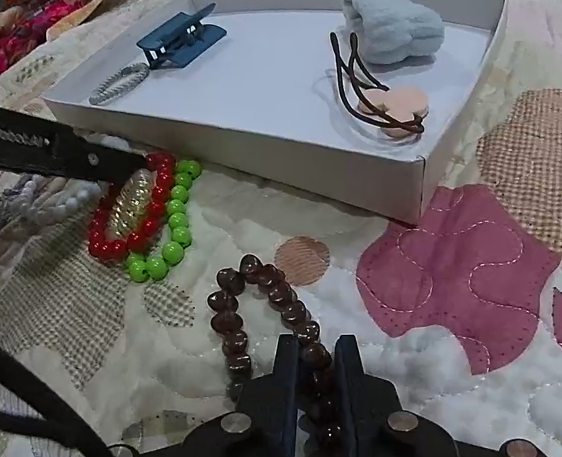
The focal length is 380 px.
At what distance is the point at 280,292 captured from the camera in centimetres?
13.8

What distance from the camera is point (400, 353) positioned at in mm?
114

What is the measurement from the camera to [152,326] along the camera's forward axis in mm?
147

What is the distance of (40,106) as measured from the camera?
38.8cm

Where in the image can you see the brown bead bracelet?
(230,313)

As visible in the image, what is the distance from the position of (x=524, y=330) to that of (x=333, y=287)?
0.070 metres

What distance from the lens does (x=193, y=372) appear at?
12.9 cm

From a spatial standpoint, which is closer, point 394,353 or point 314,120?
point 394,353

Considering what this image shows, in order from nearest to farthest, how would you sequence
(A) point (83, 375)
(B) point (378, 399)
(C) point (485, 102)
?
(B) point (378, 399) → (A) point (83, 375) → (C) point (485, 102)

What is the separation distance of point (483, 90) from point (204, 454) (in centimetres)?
21.9

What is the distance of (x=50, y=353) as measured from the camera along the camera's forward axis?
15.0cm

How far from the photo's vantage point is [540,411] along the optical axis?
0.269 ft

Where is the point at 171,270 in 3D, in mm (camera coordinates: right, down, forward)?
(-48, 18, 164)

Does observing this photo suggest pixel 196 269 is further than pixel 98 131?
No

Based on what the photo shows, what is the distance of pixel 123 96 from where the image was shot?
0.970 feet

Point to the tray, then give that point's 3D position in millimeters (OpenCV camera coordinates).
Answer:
(242, 159), at (-18, -32, 176)

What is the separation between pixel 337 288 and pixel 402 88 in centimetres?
11.7

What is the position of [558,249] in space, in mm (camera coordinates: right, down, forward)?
(101, 6, 114)

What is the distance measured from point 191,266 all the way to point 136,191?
5.6 cm
